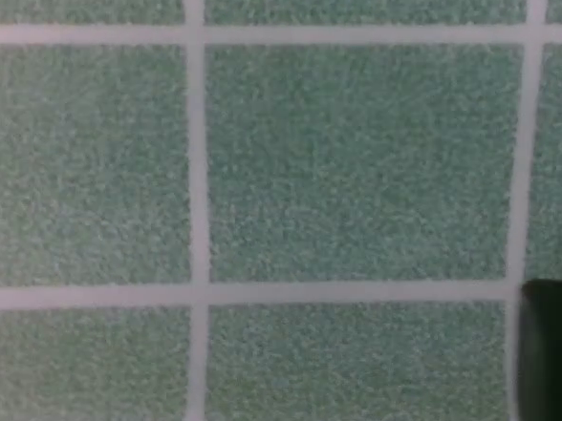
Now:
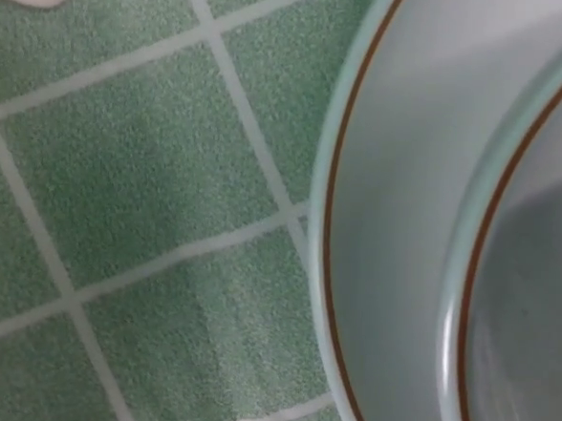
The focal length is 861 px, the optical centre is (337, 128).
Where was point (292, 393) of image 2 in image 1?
out of view
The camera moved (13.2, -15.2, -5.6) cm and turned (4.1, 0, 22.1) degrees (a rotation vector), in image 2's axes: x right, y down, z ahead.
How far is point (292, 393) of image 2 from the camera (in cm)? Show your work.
In image 1: out of view, so can't triangulate
Depth ≈ 17.1 cm
